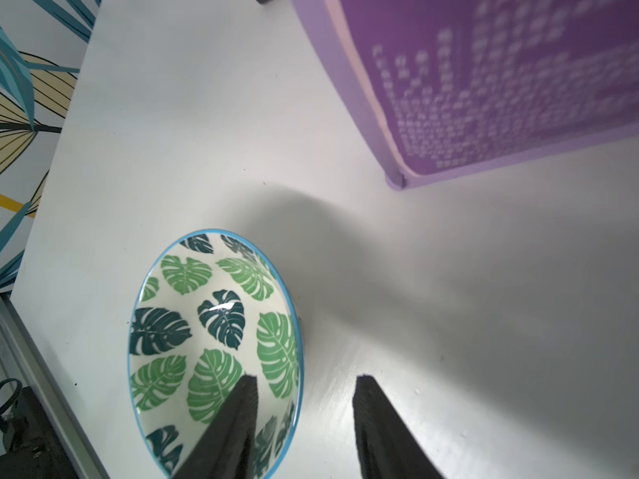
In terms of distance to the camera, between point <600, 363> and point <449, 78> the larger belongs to point <600, 363>.
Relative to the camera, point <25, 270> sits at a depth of 0.360 m.
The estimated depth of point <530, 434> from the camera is 0.124 m.
